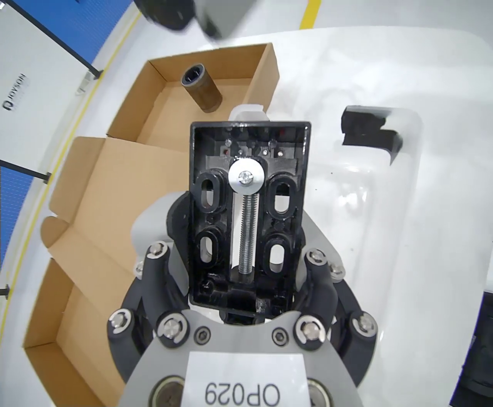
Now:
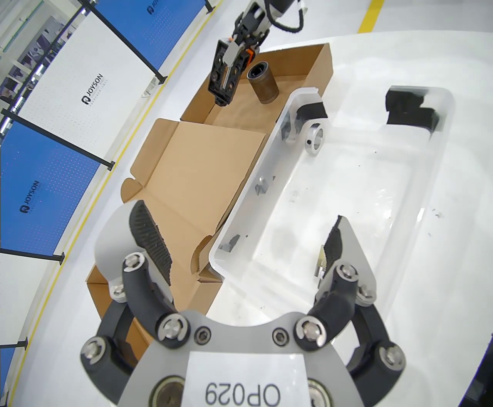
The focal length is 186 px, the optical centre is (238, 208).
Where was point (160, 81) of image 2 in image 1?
[95, 76]
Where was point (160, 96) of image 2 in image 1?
[97, 93]
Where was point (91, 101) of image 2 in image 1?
[15, 106]
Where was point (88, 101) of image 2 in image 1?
[10, 107]
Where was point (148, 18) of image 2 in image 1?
[77, 7]
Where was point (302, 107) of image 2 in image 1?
[248, 124]
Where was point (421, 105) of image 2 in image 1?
[382, 127]
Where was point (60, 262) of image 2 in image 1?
[6, 296]
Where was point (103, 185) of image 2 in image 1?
[40, 204]
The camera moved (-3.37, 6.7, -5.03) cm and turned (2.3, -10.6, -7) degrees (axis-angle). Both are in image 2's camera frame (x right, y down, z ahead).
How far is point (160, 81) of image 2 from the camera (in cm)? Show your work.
Same point in image 1: (95, 76)
Lens distortion: too large to triangulate
Depth by eye ≈ 259.3 cm
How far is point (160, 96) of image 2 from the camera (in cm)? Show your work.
Same point in image 1: (97, 93)
Lens distortion: too large to triangulate
Depth by eye ≈ 243.9 cm
